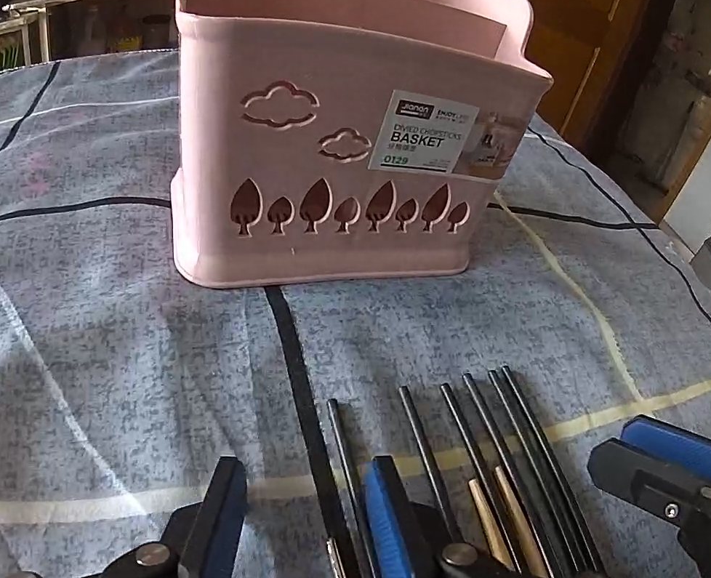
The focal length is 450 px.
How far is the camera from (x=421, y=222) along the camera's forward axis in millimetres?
202

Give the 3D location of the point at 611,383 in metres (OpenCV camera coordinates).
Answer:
(0.130, 0.042, 0.194)

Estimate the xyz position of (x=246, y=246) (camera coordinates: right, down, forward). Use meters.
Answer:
(-0.044, -0.018, 0.178)

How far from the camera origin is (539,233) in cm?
27.6

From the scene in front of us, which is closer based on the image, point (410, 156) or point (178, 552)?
point (178, 552)

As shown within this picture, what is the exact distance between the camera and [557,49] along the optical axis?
1336mm

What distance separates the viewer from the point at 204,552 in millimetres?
69

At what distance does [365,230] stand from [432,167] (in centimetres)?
4.0

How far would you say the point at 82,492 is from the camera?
10.4cm

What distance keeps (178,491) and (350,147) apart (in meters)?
0.130

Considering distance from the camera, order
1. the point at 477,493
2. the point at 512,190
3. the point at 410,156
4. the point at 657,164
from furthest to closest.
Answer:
the point at 657,164 > the point at 512,190 > the point at 410,156 > the point at 477,493

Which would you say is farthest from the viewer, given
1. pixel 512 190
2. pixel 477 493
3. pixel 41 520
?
pixel 512 190

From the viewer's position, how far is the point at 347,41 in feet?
0.416

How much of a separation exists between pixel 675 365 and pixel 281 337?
0.234m

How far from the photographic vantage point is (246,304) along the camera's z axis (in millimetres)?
174

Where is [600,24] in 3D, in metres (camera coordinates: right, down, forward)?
(0.936, -1.025, 1.278)

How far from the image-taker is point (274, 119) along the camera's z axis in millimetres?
142

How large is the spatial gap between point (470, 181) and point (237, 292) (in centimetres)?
11.2

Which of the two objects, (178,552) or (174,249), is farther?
(174,249)

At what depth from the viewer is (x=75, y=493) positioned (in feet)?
0.339

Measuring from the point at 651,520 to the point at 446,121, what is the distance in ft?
0.609

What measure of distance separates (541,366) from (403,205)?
0.313ft

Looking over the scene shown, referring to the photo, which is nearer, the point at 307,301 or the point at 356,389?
the point at 356,389
